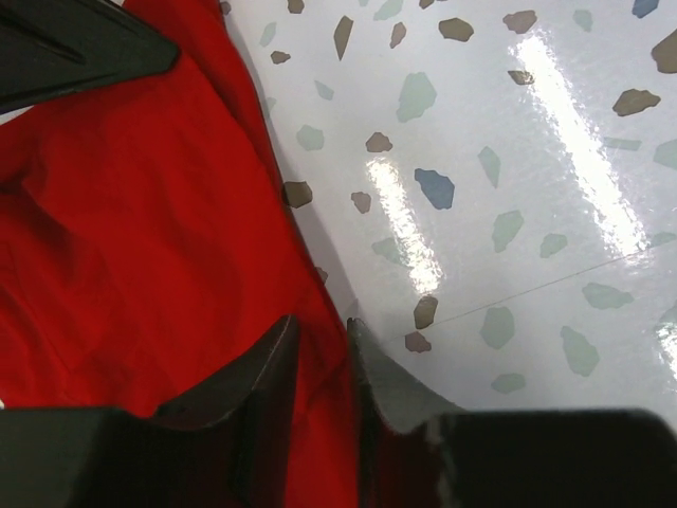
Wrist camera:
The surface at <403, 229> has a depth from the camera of 16.3 centimetres.
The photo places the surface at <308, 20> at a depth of 18.1 centimetres.
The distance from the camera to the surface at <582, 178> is 14.0 centimetres.
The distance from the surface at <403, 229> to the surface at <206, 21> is 13.2 centimetres.
